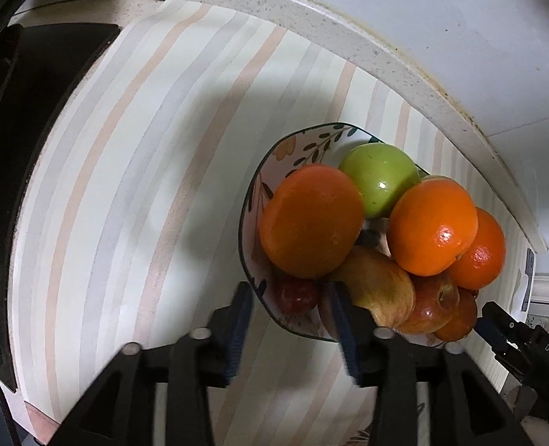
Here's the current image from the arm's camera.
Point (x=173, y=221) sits 6.2 in from the camera.
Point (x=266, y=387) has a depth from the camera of 6.5 in.
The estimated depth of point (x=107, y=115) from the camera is 5.7 in.
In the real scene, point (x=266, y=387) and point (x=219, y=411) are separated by 1.9 in, point to point.
